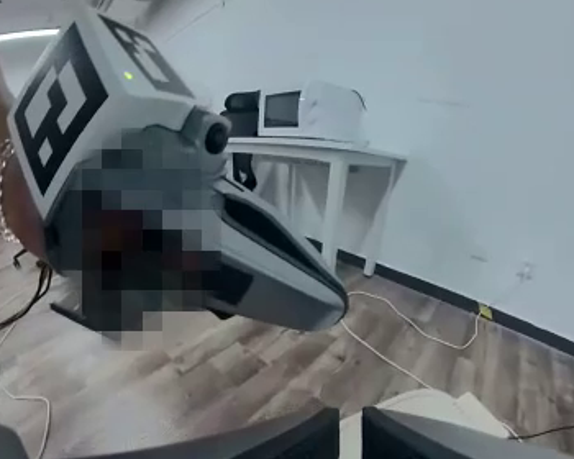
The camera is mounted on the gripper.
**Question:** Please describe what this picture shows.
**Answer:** The picture shows a grey and white gripper device bearing black-and-white square markers in the foreground of a room with pale walls and a wood-look floor, with a microwave-like appliance on a white table behind it and cables along the floor.

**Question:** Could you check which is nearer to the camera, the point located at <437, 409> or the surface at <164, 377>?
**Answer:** Pretty sure it's the point located at <437, 409>.

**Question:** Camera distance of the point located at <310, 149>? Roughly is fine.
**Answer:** Roughly 1043 millimetres from the viewpoint.

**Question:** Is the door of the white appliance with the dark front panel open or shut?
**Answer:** The door of the appliance appears to be shut.

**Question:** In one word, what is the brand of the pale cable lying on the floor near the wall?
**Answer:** Indeterminable.

